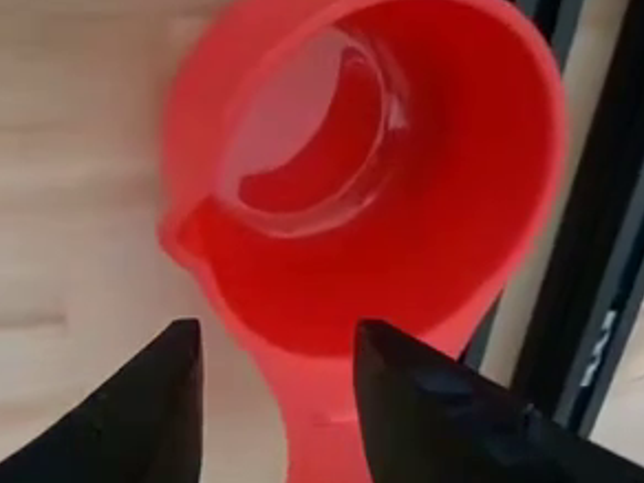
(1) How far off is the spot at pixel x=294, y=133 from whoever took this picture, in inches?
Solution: approximately 6.8 in
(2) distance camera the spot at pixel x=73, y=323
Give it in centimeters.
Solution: approximately 16.8 cm
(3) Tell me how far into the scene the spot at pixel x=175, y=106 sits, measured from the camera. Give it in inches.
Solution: approximately 5.7 in
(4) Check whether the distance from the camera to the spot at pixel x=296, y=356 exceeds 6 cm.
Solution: yep
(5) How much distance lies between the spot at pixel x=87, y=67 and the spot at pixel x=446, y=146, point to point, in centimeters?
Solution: approximately 8.1 cm
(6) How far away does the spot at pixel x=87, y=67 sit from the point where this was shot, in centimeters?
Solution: approximately 14.3 cm
